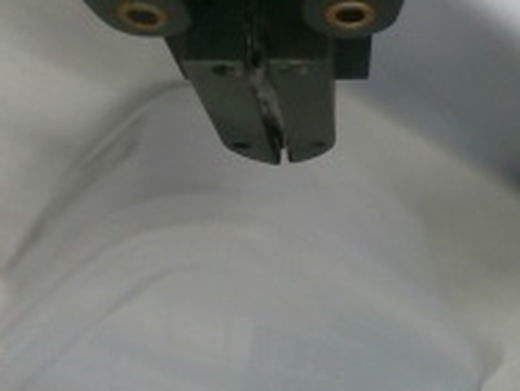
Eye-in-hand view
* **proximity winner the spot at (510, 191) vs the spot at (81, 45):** spot at (81, 45)
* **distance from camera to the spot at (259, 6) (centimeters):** 7.7
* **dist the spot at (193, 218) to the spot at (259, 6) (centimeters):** 6.3
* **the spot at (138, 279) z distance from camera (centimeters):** 13.7
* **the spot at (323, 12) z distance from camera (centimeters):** 6.7
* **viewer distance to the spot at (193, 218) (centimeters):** 13.1
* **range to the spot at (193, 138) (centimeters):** 16.1
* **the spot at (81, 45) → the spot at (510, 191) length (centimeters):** 15.1
